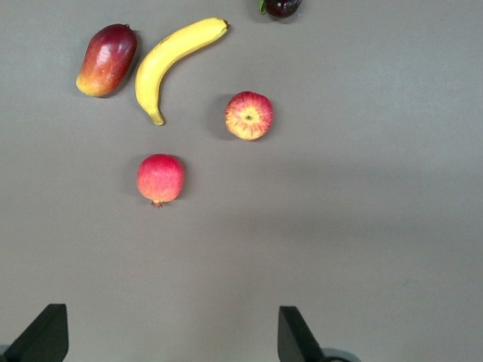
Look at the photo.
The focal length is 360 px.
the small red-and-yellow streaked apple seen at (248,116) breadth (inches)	2.9
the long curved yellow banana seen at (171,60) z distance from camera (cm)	55.2
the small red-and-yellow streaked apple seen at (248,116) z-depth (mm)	536
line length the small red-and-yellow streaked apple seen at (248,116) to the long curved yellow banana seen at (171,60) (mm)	147
